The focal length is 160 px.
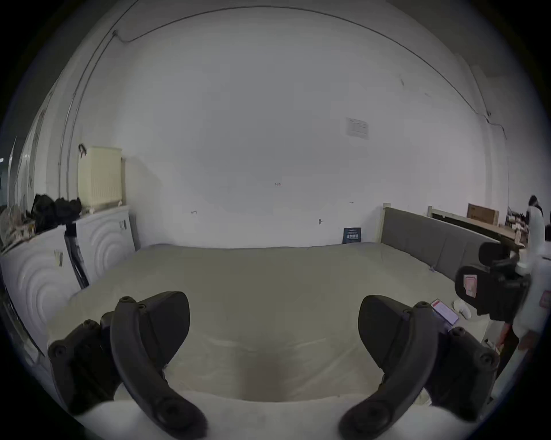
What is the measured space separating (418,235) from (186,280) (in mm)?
1404

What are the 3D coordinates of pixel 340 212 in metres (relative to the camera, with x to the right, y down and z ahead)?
(0.518, -0.070, 1.250)

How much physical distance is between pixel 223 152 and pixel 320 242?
1.025m

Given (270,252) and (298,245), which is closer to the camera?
(270,252)

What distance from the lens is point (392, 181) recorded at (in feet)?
4.058

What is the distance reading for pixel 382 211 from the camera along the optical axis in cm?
123.6

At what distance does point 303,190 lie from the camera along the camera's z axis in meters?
1.188

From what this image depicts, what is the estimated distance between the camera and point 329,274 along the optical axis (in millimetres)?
798

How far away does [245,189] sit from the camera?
114.7cm

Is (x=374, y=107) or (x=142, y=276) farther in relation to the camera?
(x=374, y=107)

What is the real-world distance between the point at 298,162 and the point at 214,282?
0.963m

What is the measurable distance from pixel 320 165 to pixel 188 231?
114.5 cm

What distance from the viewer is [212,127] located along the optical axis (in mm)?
1020

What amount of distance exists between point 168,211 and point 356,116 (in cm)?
174.7

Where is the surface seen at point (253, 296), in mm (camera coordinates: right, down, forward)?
(-94, 318, 627)

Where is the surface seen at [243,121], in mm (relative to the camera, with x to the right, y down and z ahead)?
(-235, -723, 1034)

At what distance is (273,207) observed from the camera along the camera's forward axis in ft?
3.918

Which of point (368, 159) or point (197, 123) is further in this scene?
point (368, 159)

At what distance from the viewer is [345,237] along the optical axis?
51.08 inches

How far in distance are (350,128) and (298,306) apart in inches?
52.08

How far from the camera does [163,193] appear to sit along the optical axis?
1089 millimetres
